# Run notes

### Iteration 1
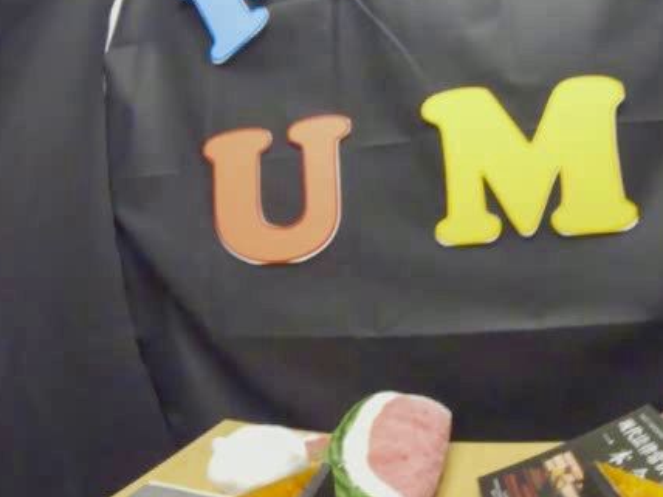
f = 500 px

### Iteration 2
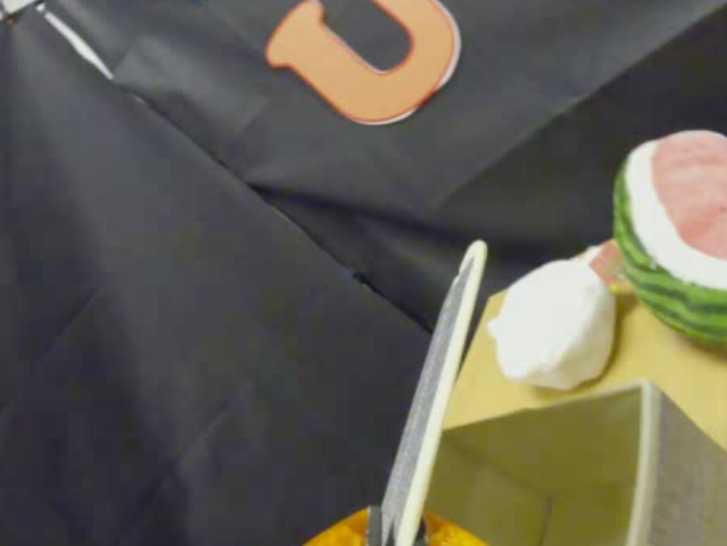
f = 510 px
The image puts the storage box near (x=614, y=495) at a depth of three hundred fifty-two millimetres.
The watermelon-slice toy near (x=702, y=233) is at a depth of three hundred fifty-seven millimetres.
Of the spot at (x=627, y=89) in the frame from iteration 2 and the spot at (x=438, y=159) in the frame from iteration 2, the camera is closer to the spot at (x=627, y=89) in the frame from iteration 2.
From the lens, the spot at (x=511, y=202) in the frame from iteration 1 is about eight hundred seven millimetres away.
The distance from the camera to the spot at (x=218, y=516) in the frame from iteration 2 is eight hundred ninety-two millimetres.
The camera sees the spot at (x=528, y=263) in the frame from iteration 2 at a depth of eight hundred seventy-eight millimetres.
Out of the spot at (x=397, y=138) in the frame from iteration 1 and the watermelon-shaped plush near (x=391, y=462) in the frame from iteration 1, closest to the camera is the watermelon-shaped plush near (x=391, y=462) in the frame from iteration 1.
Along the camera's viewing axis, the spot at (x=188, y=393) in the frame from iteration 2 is nine hundred twenty-four millimetres out.
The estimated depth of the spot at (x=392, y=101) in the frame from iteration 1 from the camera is eight hundred ninety-one millimetres.
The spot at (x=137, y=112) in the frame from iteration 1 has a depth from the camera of one thousand one hundred one millimetres.
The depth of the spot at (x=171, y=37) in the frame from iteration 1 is one thousand one hundred eleven millimetres.
